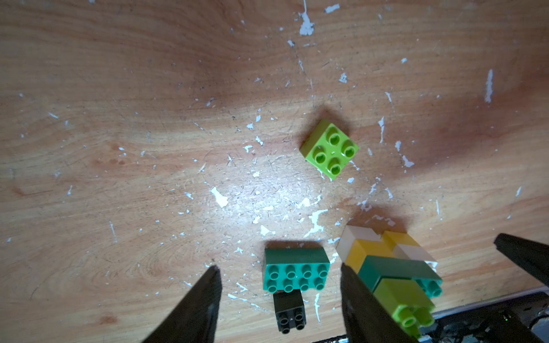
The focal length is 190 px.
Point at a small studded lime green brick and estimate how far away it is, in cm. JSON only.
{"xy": [328, 149], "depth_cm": 14.6}
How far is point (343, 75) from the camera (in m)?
0.147
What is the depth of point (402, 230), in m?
0.215
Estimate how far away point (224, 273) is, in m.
0.198
